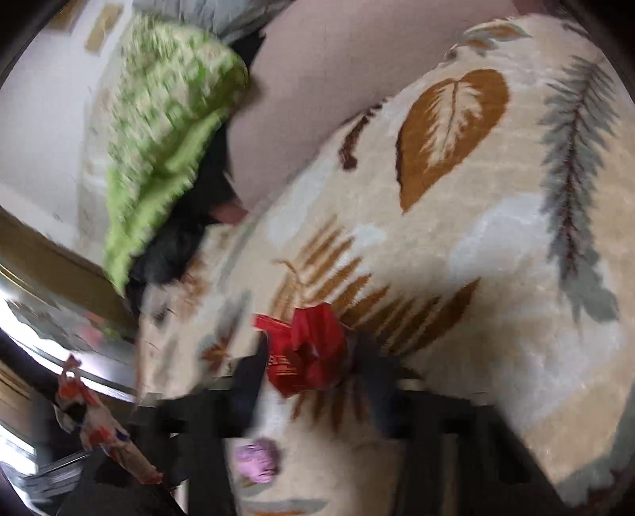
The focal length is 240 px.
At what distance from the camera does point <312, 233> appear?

Roughly 8.1 inches from the viewpoint.

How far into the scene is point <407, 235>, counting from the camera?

5.4 inches or so.

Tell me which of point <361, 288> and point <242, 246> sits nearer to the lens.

The nearer one is point <361, 288>.

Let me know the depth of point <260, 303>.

I'd say 8.8 inches.

